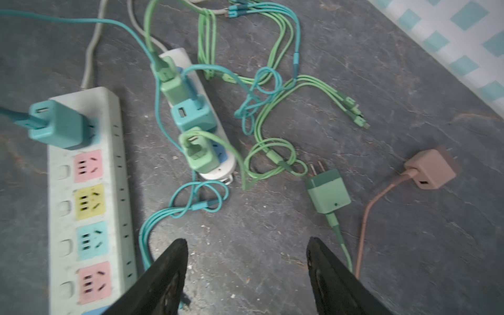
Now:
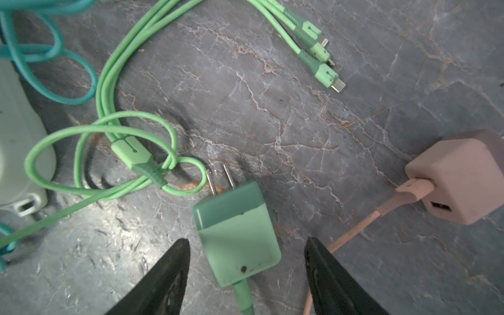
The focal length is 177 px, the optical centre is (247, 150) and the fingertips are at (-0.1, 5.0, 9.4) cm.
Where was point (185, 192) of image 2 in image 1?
[300, 174]
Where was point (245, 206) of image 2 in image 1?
[333, 177]
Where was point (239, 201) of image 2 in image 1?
[330, 175]
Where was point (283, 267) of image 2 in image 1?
[347, 215]
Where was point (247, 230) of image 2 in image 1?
[335, 187]
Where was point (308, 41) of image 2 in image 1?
[349, 106]
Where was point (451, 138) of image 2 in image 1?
[424, 150]
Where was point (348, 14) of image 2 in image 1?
[366, 92]
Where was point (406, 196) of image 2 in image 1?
[405, 176]
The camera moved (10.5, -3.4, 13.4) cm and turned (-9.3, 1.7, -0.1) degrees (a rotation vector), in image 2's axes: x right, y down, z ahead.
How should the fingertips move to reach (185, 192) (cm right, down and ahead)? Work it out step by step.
Same point in image 1: (300, 174)
Lens distortion: small
Corrected for the turn = (300, 174) rotated by (9.3, -1.7, 0.1) degrees = (294, 145)
Parallax in x = 294 - 185 = 109 px
Pixels from centre = 294 - 247 = 47 px
Depth = (focal length * move right - pixels from centre * move ahead) / parallax = (177 * 10.5 - 47 * 13.4) / 109 = (1858.5 - 629.8) / 109 = 1228.7 / 109 = 11.3 cm
Right of the camera: about -4.0 cm
Down from the camera: about 2.5 cm
Offset = (right, down, depth) - fingertips = (-4.0, 2.5, 11.3) - (-0.1, 5.0, 9.4) = (-3.9, -2.5, 1.9) cm
Between the fingers? no
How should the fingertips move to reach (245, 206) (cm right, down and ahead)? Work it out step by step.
Same point in image 1: (333, 177)
Lens distortion: small
Corrected for the turn = (333, 177) rotated by (9.3, -1.7, 0.1) degrees = (326, 148)
Parallax in x = 326 - 245 = 81 px
Pixels from centre = 326 - 247 = 79 px
Depth = (focal length * move right - pixels from centre * move ahead) / parallax = (177 * 10.5 - 79 * 13.4) / 81 = (1858.5 - 1058.6) / 81 = 799.9 / 81 = 9.9 cm
Right of the camera: about -0.1 cm
Down from the camera: about 2.9 cm
Offset = (right, down, depth) - fingertips = (-0.1, 2.9, 9.9) - (-0.1, 5.0, 9.4) = (0.0, -2.1, 0.5) cm
Between the fingers? maybe
